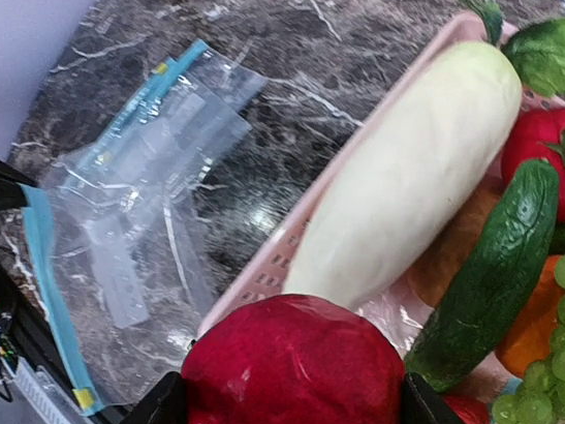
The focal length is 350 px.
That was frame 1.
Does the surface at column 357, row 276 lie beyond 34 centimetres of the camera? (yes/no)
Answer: No.
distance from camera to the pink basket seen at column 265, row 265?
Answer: Roughly 20.7 centimetres.
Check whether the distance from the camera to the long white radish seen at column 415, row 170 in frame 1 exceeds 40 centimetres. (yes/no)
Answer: No.
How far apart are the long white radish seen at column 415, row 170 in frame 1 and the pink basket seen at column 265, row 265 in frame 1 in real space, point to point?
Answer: About 10.1 centimetres.
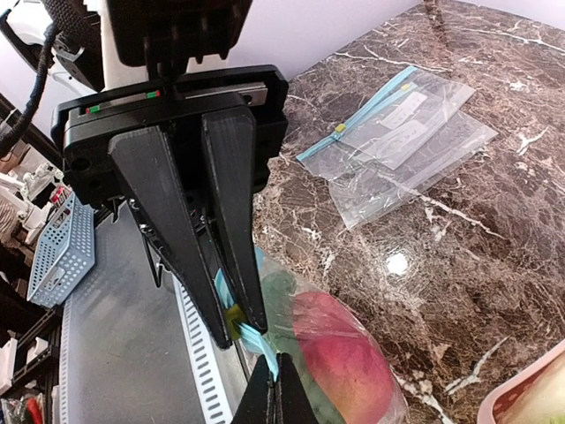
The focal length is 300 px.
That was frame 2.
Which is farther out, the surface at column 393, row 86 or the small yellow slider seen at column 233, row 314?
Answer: Farther: the surface at column 393, row 86
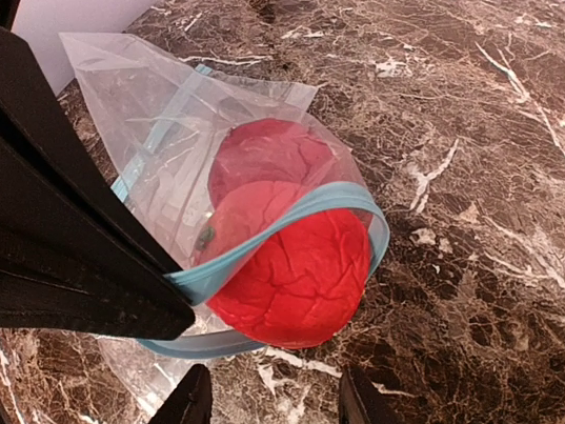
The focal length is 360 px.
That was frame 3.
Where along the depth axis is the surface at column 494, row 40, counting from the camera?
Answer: Roughly 27.7 centimetres.
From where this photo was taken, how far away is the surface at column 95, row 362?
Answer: Maybe 23.2 centimetres.
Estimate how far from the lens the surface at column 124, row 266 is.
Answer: The depth is 6.7 centimetres.
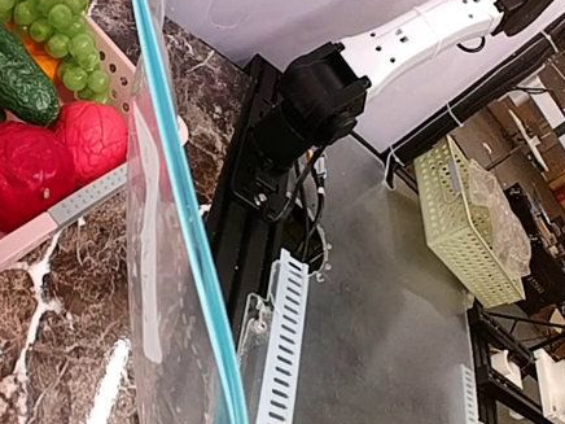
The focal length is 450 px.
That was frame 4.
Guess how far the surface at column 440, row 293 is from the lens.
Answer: It's about 67.0 centimetres away.
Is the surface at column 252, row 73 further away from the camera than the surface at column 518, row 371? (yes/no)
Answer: No.
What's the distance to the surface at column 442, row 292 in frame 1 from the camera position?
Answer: Looks like 19.6 centimetres.
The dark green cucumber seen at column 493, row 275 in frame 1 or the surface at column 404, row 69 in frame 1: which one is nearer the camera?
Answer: The dark green cucumber seen at column 493, row 275 in frame 1, by the look of it.
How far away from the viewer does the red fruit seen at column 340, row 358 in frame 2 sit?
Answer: It's about 12.2 centimetres away.
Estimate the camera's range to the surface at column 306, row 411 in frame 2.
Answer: Around 6.1 centimetres.
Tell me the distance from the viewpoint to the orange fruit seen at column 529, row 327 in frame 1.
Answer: Around 15.8 centimetres.
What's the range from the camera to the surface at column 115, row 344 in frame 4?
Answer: Roughly 28.6 centimetres.
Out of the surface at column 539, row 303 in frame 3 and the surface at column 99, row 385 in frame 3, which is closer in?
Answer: The surface at column 539, row 303 in frame 3, it seems.
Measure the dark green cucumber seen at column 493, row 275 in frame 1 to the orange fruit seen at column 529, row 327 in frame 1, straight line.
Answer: I get 5.7 centimetres.
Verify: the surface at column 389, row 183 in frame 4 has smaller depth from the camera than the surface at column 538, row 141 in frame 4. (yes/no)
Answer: Yes.
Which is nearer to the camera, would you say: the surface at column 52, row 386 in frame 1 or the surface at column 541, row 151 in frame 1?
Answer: The surface at column 541, row 151 in frame 1 is the nearer one.
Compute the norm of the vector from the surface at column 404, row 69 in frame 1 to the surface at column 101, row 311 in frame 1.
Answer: Just about 39.5 centimetres.
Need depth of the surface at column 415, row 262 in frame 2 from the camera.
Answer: About 27.6 centimetres.
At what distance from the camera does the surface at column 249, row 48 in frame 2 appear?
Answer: About 58.0 centimetres from the camera.
